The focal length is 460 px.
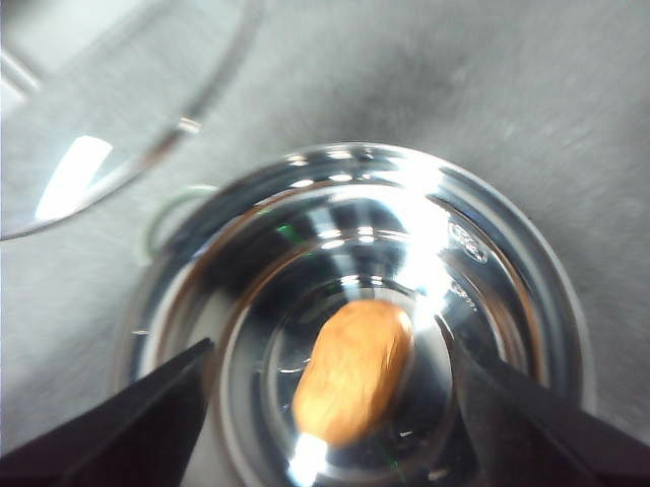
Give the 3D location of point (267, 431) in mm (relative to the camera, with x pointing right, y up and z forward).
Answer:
(-45, -129, 314)

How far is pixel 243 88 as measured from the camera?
513mm

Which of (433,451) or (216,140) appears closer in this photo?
(433,451)

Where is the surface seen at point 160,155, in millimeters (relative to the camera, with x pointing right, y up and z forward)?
(-186, 93, 497)

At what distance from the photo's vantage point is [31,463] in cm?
6.9

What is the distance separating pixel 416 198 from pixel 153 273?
0.16 meters

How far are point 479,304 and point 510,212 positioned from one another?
0.07m

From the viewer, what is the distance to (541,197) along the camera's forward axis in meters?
0.38

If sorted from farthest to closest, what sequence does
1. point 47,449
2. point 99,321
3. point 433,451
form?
point 99,321 → point 433,451 → point 47,449

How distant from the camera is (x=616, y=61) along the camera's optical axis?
418 mm

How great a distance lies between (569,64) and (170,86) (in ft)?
1.39

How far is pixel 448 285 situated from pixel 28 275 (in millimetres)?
420

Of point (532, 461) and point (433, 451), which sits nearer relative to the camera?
point (532, 461)

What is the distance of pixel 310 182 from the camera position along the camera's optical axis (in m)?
0.29

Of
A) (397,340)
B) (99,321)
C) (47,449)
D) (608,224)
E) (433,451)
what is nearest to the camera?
(47,449)

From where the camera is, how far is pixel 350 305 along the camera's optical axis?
27.4 centimetres

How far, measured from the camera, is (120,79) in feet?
1.85

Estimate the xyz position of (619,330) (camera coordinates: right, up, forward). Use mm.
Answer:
(202, -62, 326)

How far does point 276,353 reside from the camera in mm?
335

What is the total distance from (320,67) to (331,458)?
38.8cm

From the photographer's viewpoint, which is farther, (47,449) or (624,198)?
(624,198)

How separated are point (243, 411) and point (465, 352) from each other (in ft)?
0.79

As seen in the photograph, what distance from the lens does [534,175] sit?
39.0 cm
